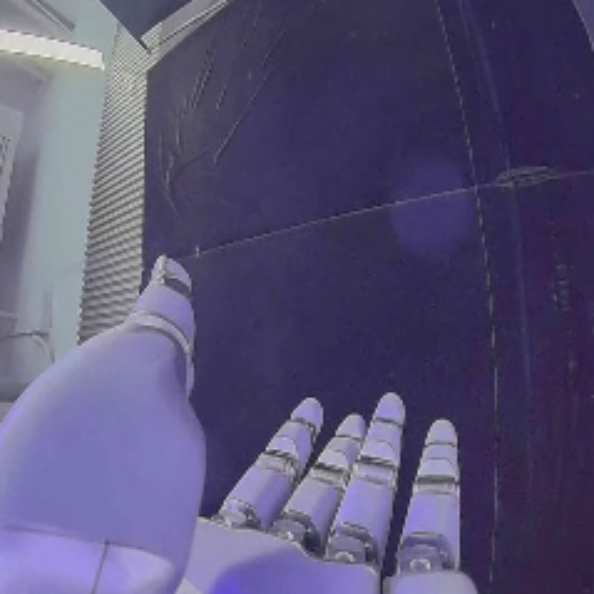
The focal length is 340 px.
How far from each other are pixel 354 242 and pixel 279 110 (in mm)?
386

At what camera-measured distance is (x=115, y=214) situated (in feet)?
4.230

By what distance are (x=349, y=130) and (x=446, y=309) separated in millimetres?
396

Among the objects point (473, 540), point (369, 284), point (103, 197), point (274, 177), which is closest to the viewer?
point (473, 540)

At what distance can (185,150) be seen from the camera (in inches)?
43.20

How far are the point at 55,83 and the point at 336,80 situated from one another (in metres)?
2.113

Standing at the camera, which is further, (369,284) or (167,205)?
(167,205)

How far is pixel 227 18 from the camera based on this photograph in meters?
1.071

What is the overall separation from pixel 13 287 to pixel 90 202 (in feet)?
2.493

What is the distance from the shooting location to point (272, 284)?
0.851 meters

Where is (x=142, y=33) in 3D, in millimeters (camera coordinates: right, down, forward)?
(-579, -900, 1158)

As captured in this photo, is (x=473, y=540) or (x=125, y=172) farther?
(x=125, y=172)

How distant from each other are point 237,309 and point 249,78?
581mm

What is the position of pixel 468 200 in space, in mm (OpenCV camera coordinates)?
(345, -153, 643)

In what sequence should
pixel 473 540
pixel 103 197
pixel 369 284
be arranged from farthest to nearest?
pixel 103 197, pixel 369 284, pixel 473 540

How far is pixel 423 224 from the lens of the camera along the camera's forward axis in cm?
68.5

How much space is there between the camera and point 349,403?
2.350ft

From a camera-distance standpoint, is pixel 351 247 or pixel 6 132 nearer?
pixel 351 247

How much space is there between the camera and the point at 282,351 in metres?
0.812

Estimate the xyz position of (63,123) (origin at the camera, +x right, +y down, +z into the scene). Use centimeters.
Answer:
(-141.6, -94.0, 170.0)

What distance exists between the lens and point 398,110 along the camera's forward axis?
73.1 centimetres

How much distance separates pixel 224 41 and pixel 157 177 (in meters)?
0.472

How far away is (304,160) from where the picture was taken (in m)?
0.850
